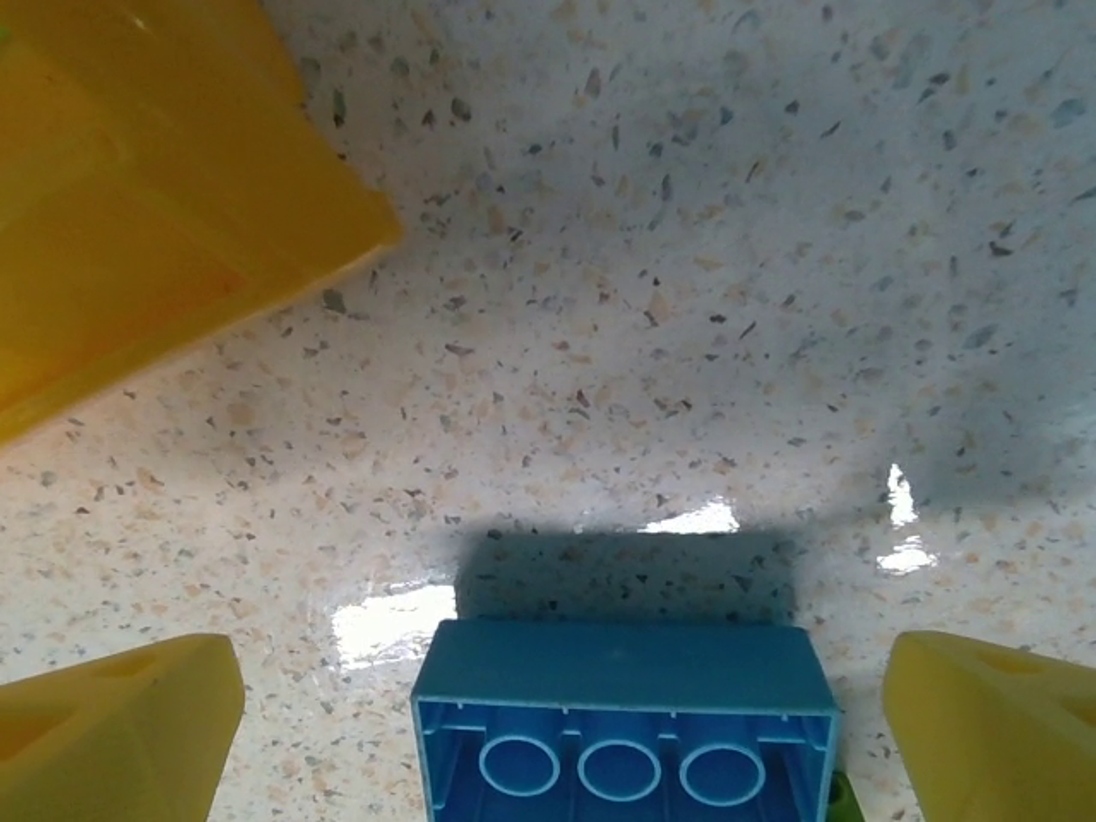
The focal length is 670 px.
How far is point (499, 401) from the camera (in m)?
0.11
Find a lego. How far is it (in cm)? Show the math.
Pixel: (625, 702)
Endpoints: (413, 720), (838, 720)
Apparent size = 838 - 413 = 425 px
Physical size ≈ 6.3 cm
Depth = focal length × physical size / apparent size = 670 × 6.3 / 425 = 9.9 cm
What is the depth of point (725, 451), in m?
0.11
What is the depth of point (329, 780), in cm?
14.3
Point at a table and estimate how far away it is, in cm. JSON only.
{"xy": [685, 257], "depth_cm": 9.9}
